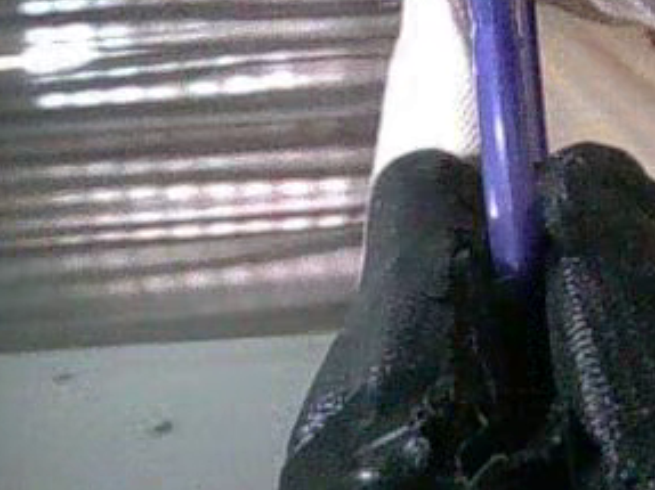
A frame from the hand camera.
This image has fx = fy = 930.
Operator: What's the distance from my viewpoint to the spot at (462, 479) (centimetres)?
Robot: About 6.2 cm.
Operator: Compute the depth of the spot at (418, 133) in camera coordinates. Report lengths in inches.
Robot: 4.0 in, roughly.
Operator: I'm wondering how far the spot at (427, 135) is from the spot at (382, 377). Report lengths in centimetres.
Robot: Approximately 4.2 cm.
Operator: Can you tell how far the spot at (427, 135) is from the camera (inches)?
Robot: Roughly 3.9 in.
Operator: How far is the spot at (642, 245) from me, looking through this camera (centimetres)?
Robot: Maybe 7.3 cm.
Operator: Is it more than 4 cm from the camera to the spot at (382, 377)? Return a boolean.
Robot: true
